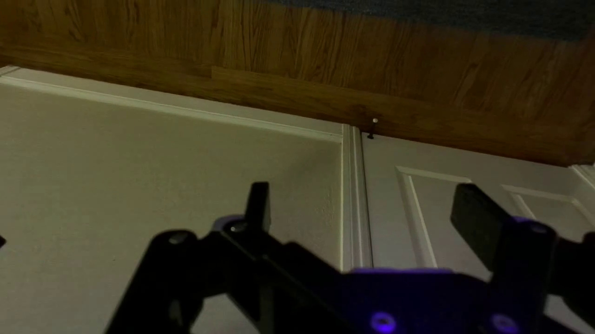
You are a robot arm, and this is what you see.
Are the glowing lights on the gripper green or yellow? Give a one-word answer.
Purple
Estimate the true distance between the small doorstop at column 372, row 129 and the spot at column 264, row 180.
~53.7 centimeters
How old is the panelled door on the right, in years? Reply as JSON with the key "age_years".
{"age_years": "can't tell from the photo"}
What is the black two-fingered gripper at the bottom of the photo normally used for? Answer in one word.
Grasping
Distance of the spot at column 95, row 234 from the lens?
~71.9 centimeters
I need to know: is the spot at column 285, row 64 over 50 centimeters from the camera? (yes/no)
Yes
what depth is the small doorstop at column 372, row 129 at
~130.2 centimeters
